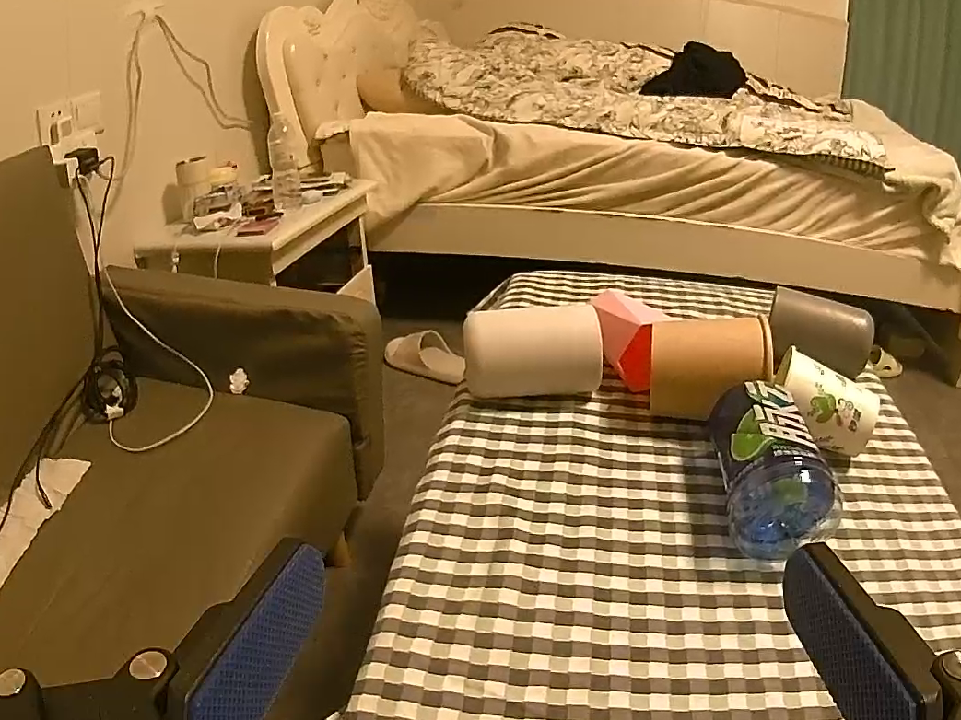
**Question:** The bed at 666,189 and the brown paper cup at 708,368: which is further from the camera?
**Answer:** The bed, by depth.

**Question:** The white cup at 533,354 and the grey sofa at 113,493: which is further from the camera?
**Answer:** The grey sofa, by depth.

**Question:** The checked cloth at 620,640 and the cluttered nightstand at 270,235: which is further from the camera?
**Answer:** The cluttered nightstand, by depth.

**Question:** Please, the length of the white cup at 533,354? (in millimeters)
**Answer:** Around 102 mm long.

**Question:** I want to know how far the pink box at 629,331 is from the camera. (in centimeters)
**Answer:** The camera is 44.7 cm from the pink box at 629,331.

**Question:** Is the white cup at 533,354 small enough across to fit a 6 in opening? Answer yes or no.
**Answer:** yes

